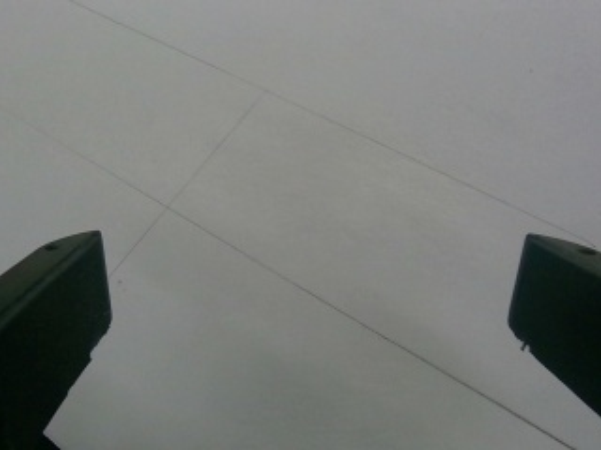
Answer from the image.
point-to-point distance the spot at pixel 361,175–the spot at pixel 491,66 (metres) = 0.11
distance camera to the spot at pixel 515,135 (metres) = 0.23
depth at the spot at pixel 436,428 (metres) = 0.17
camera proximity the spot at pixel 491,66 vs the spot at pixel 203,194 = spot at pixel 203,194
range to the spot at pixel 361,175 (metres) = 0.22
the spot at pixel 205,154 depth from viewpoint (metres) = 0.22
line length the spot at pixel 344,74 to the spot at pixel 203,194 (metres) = 0.11
